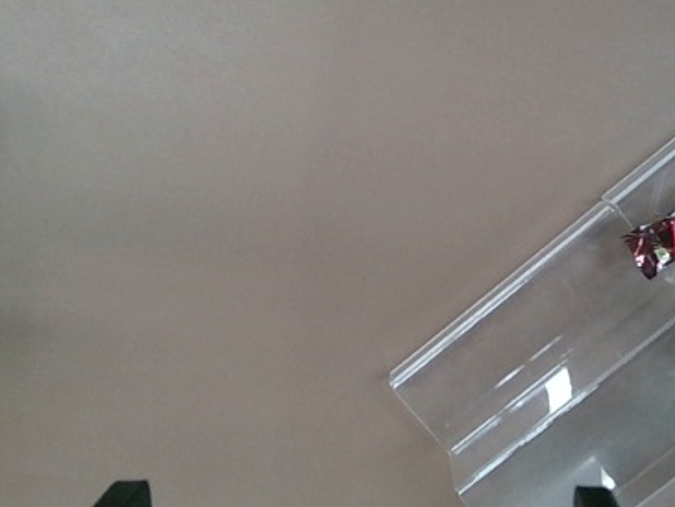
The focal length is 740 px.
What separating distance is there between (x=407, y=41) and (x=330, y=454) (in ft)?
1.150

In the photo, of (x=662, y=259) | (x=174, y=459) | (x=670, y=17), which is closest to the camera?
(x=662, y=259)

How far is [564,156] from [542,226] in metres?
0.060

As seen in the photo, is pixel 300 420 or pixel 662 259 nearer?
pixel 662 259

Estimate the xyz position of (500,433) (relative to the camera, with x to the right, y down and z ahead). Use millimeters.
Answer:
(133, 148, 592)

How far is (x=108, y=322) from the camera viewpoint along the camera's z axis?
64.3cm

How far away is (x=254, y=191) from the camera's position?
61.2 cm

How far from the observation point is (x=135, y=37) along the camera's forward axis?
0.604 m

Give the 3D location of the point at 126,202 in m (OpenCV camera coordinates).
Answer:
(-0.171, -0.042, 0.627)

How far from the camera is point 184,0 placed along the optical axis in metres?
0.593

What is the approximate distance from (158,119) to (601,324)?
1.307 feet

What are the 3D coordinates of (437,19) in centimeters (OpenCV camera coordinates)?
(7.9, -18.5, 57.0)

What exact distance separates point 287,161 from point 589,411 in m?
0.325

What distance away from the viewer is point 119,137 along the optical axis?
62.0cm

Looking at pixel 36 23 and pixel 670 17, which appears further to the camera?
pixel 36 23

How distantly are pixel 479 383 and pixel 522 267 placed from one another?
0.104 metres

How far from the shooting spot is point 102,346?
647 mm

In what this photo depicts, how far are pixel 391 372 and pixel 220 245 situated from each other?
0.580ft

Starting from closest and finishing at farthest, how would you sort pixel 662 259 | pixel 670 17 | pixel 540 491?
pixel 662 259 < pixel 670 17 < pixel 540 491

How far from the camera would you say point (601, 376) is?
22.72 inches

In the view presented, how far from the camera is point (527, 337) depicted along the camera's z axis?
0.593 meters

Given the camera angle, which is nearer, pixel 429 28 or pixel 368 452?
pixel 429 28

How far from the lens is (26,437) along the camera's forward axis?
669 mm
